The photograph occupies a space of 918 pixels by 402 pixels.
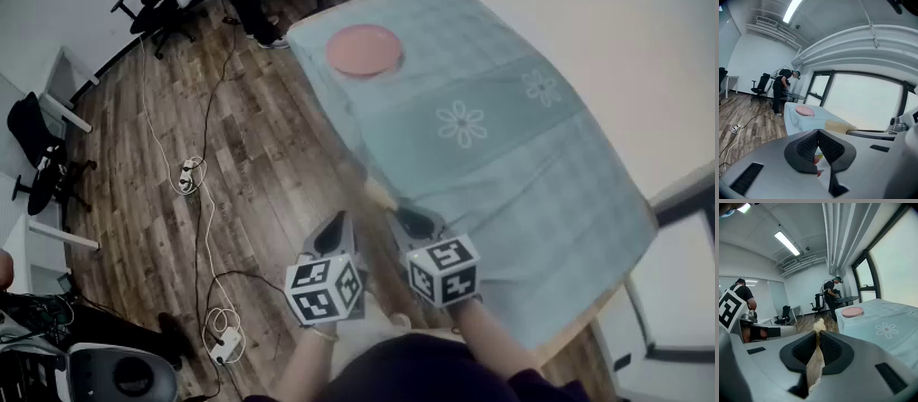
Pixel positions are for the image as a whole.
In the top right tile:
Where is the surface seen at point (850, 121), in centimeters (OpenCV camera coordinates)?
(65.8, 45.1, 107.8)

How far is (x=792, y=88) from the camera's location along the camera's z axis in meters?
2.55

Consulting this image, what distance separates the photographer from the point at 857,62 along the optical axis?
32.33 inches

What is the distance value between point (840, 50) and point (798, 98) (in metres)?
1.49

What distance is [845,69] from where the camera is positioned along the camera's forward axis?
3.993ft

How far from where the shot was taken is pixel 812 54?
1.43 metres

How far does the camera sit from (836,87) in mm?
1486

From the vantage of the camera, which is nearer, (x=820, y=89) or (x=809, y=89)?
(x=820, y=89)

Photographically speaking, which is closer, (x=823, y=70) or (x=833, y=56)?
(x=833, y=56)

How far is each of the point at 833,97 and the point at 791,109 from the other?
44.41 inches

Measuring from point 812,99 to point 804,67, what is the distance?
1.56 m

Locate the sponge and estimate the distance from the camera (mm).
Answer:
(839, 126), 134 mm

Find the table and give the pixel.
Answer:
(795, 120)

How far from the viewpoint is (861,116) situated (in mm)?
942

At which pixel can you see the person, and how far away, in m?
[781,91], 1.517 m

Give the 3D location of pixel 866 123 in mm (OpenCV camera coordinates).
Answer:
(871, 439, 846)

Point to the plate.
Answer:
[805,111]

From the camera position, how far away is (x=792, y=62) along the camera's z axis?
8.127 feet

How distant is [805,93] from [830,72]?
124.4cm

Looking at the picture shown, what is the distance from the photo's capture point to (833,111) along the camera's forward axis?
143.9cm

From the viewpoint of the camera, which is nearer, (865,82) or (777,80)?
(865,82)
